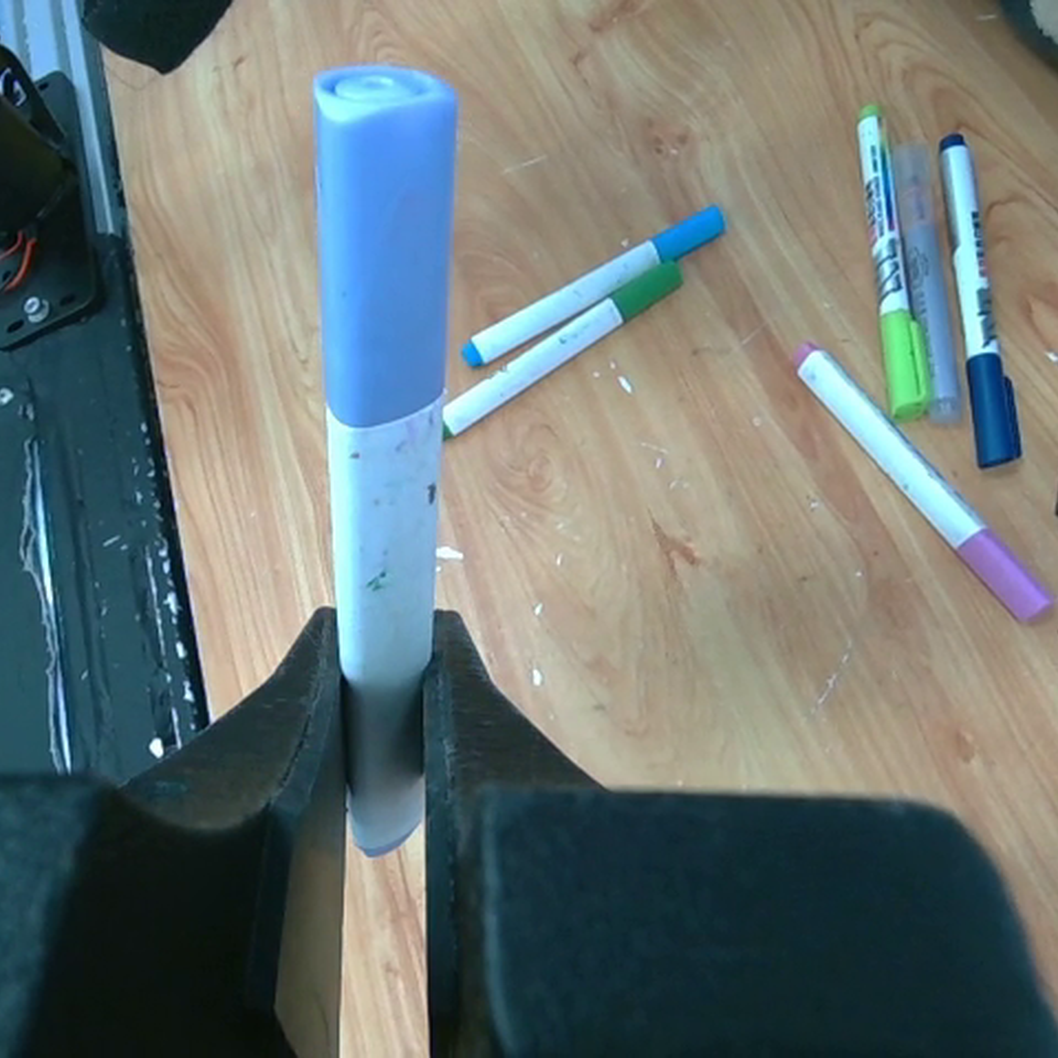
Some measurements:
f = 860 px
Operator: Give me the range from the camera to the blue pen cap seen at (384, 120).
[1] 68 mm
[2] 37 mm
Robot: [1] 68 mm
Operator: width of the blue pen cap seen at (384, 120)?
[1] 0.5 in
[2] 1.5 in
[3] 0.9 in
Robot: [1] 0.5 in
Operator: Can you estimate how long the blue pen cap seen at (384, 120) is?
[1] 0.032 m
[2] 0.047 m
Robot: [1] 0.032 m
